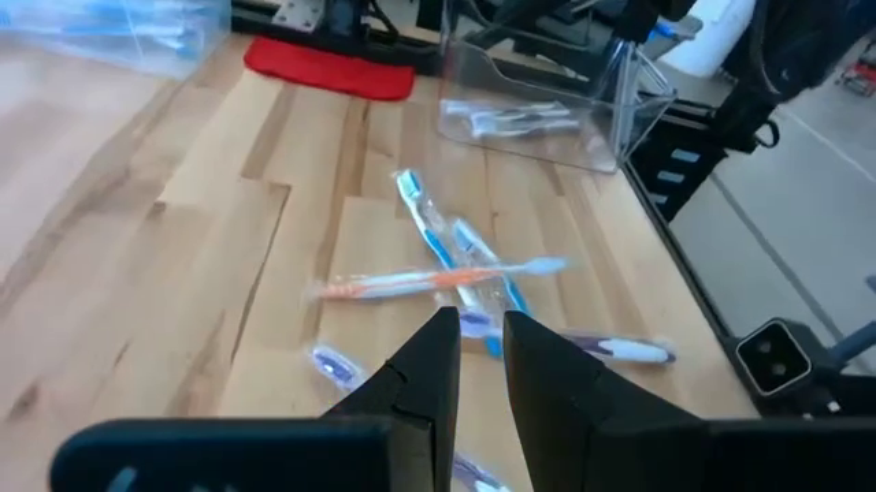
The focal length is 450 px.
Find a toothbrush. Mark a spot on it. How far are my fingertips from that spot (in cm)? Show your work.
Where the fingertips would meet: at (483, 327), depth ≈ 11.0 cm
Toothbrush: at (385, 286), depth ≈ 31.0 cm
Ahead = object depth − fingertip depth = 31.0 − 11.0 = 20.0 cm
Right of the fingertips ≈ -5.0 cm
Down from the fingertips ≈ 0.6 cm
Distance = √(ahead² + right² + down²) = √(20.0² + (-5.0)² + 0.6²) = 20.6 cm
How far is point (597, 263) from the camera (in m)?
0.397
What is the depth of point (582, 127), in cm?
58.2
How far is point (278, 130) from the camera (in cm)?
41.7
